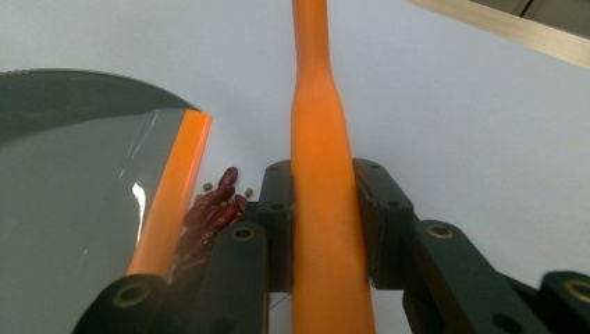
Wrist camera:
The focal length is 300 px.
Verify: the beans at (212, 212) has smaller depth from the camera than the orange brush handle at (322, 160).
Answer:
No
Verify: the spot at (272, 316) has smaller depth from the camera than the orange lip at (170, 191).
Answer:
Yes
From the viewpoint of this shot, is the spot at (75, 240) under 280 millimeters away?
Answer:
Yes
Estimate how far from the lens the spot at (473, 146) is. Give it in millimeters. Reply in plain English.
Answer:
Looking through the camera, the spot at (473, 146) is about 198 millimeters away.
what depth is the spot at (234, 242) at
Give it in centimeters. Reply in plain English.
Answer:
In camera coordinates, the spot at (234, 242) has a depth of 6.8 centimeters.
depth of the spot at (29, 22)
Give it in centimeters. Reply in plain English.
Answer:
In camera coordinates, the spot at (29, 22) has a depth of 26.8 centimeters.
